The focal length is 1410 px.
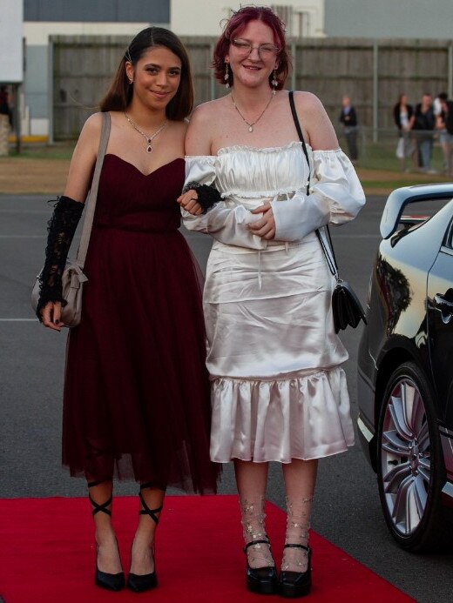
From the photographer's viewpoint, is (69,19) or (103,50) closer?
(103,50)

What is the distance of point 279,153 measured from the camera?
487 cm

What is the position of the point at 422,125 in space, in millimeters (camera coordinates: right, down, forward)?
(5043, -4517, 36250)

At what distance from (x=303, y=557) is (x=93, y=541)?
3.20 ft

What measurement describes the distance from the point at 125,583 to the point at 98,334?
889 mm

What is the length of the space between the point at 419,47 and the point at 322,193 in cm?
4258

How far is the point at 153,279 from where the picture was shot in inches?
194

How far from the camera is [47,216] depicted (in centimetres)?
2142

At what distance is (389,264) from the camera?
589cm

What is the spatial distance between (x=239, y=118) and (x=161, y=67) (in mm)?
324

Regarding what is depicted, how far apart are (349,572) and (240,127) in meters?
1.68

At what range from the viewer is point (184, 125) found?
5047 millimetres

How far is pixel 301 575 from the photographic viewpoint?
16.1 feet

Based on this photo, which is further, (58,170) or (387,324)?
(58,170)

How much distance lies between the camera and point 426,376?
5258 mm

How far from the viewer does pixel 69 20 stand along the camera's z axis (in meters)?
55.2

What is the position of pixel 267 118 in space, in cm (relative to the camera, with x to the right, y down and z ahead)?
(14, -64, 495)

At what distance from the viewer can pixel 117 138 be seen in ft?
16.1

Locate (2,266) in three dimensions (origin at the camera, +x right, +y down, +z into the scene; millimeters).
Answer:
(-2416, -375, 15211)

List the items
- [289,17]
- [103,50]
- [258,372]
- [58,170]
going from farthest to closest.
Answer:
[289,17], [103,50], [58,170], [258,372]

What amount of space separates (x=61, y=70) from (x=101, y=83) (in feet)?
4.39

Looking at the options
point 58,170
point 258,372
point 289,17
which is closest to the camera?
point 258,372
